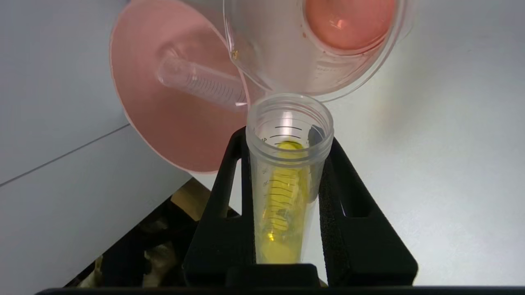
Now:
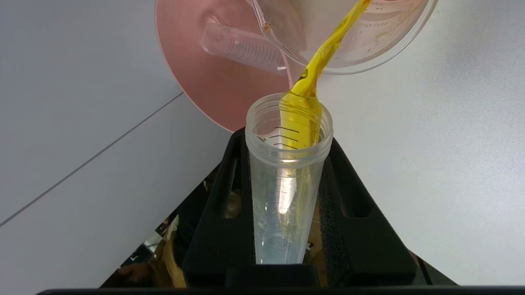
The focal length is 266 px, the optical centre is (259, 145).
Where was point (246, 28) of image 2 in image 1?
[205, 65]
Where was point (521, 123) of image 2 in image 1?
[442, 172]
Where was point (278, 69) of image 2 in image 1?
[236, 104]
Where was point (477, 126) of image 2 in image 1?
[409, 173]
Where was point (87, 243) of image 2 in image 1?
out of view
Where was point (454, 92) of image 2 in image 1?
[390, 141]
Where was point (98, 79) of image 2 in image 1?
[26, 97]
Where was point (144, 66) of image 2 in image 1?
[86, 92]
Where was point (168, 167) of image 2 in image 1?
[95, 209]
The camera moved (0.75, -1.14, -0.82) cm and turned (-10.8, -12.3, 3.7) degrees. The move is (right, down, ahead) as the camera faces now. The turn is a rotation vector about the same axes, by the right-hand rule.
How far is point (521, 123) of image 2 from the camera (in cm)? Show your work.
Match in image 1: (442, 172)
Lens distortion: small
With the camera's turn undone = (442, 172) rotated by (10.8, 12.3, -3.7) degrees = (543, 105)
Shift in x = 543 − 521 = 22 px
Pixels from centre = 543 − 259 = 284 px
Depth = (focal length × move right − pixels from centre × move ahead) / shift = (266 × 0.75 − 284 × (-0.82)) / 22 = (199.5 − (-232.88)) / 22 = 432.38 / 22 = 19.7 cm
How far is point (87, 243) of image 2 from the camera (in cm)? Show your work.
Match in image 1: out of view, so can't triangulate
Depth by eye ≈ 43.9 cm
